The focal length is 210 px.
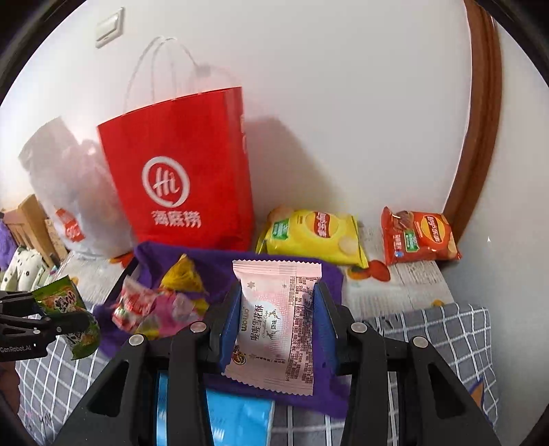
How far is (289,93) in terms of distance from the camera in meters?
0.30

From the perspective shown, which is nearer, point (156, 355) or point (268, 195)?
point (156, 355)

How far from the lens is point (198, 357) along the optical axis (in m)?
0.06

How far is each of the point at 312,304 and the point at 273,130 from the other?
32.6 centimetres

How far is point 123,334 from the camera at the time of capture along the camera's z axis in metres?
0.23

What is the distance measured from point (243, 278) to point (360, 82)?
365 mm

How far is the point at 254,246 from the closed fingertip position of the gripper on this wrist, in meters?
0.26

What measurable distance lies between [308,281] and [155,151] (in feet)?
0.87

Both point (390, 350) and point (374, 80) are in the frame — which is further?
point (374, 80)

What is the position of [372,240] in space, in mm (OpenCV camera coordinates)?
(194, 13, 409)

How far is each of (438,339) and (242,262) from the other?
317 mm

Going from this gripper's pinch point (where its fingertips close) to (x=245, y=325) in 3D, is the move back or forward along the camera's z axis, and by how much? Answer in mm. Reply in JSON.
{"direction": "back", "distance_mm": 25}

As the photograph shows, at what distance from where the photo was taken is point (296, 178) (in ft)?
1.30

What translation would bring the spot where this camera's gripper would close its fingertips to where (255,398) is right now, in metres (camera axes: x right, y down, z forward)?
(-0.023, 0.116, 0.023)

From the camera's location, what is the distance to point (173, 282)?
281 millimetres

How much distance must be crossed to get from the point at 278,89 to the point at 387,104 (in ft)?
0.65

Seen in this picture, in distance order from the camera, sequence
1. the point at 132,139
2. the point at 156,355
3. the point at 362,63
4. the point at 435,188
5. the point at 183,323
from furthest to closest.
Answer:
the point at 435,188 → the point at 362,63 → the point at 132,139 → the point at 183,323 → the point at 156,355

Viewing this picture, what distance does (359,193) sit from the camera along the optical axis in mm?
407

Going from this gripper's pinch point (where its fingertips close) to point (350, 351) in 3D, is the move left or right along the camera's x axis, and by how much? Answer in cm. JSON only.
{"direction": "right", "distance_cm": 2.6}

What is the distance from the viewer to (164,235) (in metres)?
0.34

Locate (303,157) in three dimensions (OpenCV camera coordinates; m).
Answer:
(0.045, -0.140, 0.373)

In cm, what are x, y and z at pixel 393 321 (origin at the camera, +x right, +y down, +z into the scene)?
(16.5, 12.6, 25.3)

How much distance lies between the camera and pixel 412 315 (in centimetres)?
25.6

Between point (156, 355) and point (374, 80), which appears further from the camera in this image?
point (374, 80)

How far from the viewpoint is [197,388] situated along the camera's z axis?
48mm

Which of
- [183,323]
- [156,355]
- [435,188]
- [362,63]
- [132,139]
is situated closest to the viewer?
[156,355]

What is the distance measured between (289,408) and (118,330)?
0.27 meters
